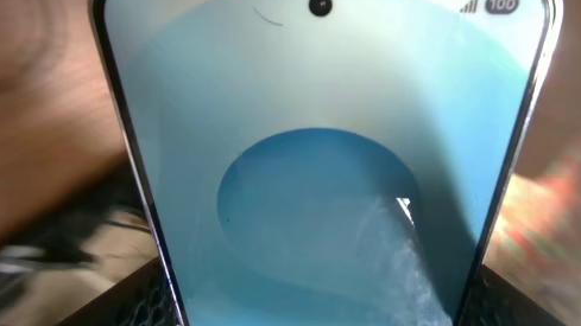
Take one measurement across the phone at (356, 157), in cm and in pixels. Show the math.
Actual span ≈ 7.1 cm
Edges: (131, 157), (513, 157)
Span in pixels = 513 - 131 = 382 px
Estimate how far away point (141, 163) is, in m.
0.072
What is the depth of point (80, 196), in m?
0.450
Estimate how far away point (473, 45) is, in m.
0.061
